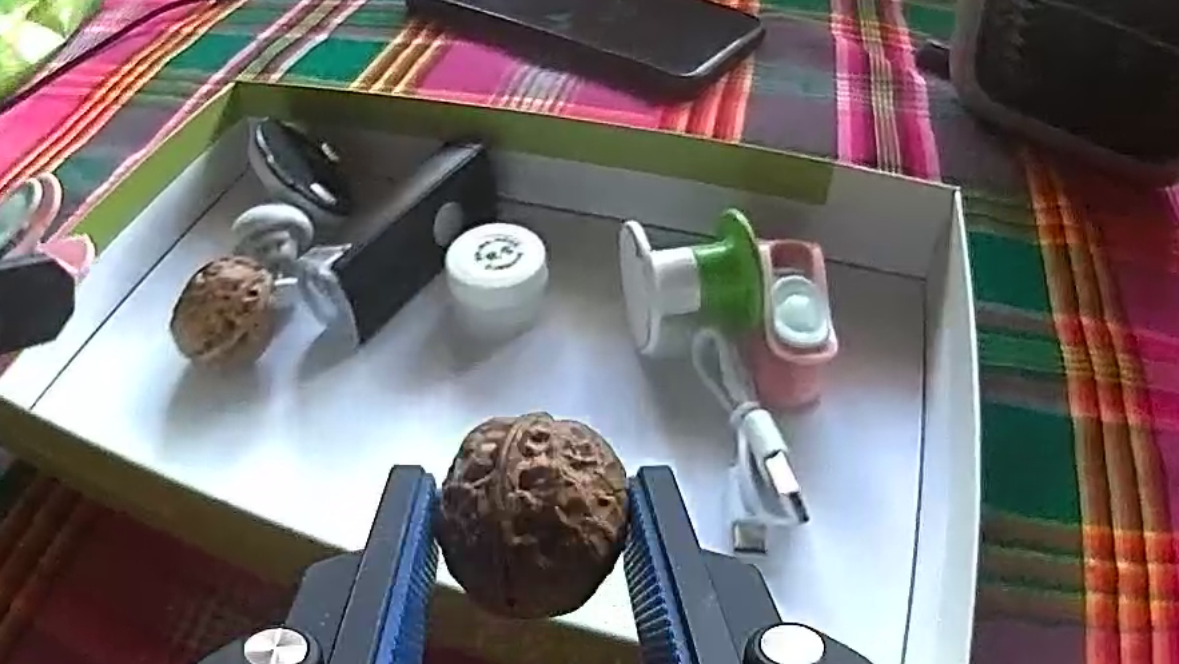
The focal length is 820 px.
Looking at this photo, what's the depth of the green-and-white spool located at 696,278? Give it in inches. Close to 8 inches.
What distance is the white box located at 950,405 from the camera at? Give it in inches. Somewhere near 7 inches.
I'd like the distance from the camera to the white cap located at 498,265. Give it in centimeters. Its depth is about 22 centimeters.
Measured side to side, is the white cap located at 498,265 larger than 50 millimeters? no
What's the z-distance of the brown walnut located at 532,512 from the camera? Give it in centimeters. Maybe 11 centimeters.
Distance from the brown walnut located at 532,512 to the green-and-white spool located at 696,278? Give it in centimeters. That's roughly 11 centimeters.
